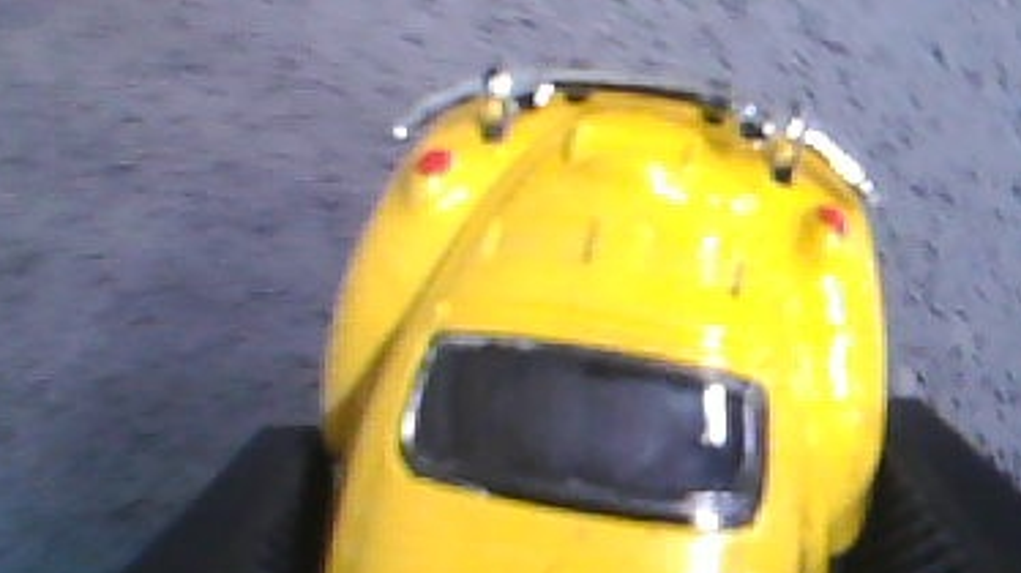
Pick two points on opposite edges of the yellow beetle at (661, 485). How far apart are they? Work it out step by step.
Physical span ≈ 4.0 cm
Endpoints: (343, 463), (865, 500)
Span in pixels = √((865 - 343)² + (500 - 463)²) = 523 px
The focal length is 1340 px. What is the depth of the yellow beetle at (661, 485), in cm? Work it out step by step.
Depth = focal length × physical span / span in pixels = 1340 × 4.0 / 523 = 10.2 cm
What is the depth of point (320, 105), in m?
0.266
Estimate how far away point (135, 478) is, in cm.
26.6
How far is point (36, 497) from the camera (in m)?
0.269
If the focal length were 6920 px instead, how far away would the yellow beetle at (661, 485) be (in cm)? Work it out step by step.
Depth = focal length × physical span / span in pixels = 6920 × 4.0 / 523 = 52.9 cm
